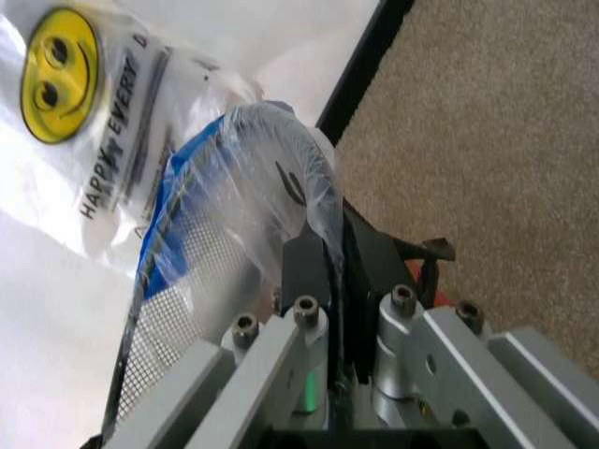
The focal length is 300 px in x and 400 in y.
the surface at (352,232) depth value	4.4 in
camera range to the surface at (23,157)	12.3 in
Euclidean distance the surface at (69,48) to the surface at (65,297)	11.2 in
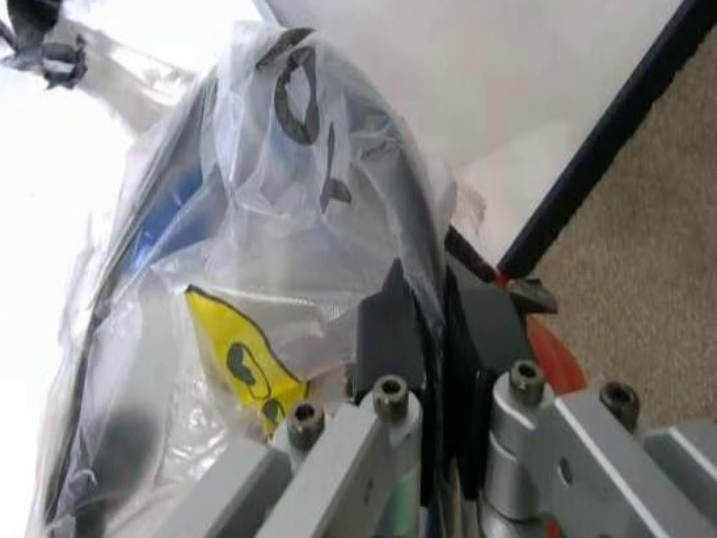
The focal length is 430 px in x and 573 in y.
the surface at (548,232) depth value	21.8 in
camera range to the surface at (712,454)	2.7 in
Euclidean distance the surface at (186,302) to the surface at (513,534)	5.3 in
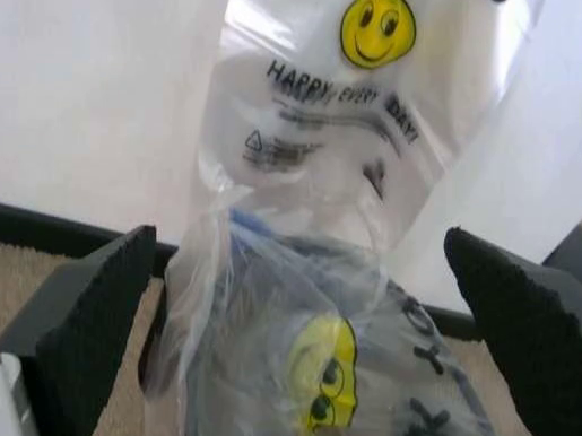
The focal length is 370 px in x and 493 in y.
the surface at (215,258) depth value	9.1 in
camera range to the surface at (88,24)	14.0 in
Euclidean distance the surface at (149,70) to the surface at (88,24)	2.5 in
